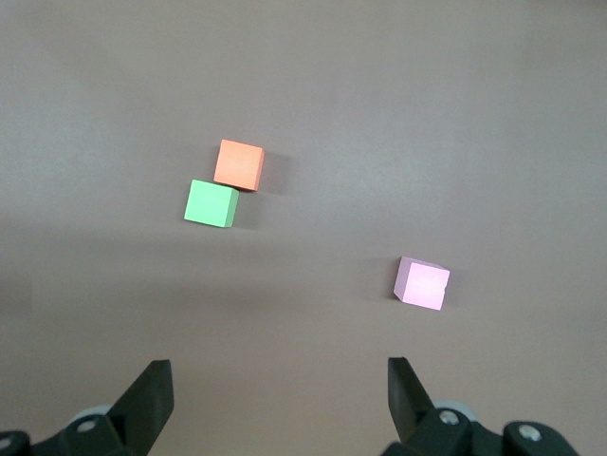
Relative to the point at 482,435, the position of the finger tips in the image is higher.
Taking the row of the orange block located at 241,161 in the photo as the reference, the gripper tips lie below it.
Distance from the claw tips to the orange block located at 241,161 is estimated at 0.414m.
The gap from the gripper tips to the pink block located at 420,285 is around 0.425m.
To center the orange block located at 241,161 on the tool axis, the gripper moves 0.080m left and 0.115m up.
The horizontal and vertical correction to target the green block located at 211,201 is 0.124m left and 0.056m up.
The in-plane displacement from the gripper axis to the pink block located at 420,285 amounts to 0.186m right and 0.068m down.
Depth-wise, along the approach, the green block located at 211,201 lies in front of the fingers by 0.389m.
